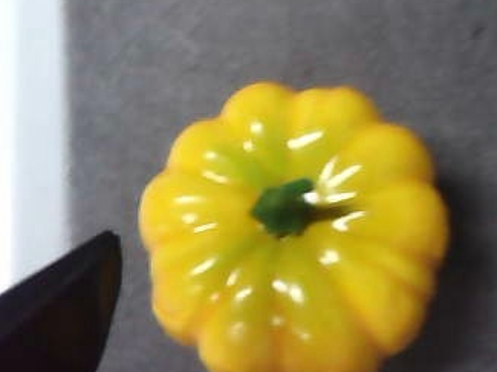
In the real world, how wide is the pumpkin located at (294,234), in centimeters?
7.6 centimeters
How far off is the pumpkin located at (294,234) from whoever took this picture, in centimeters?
16.3 centimeters
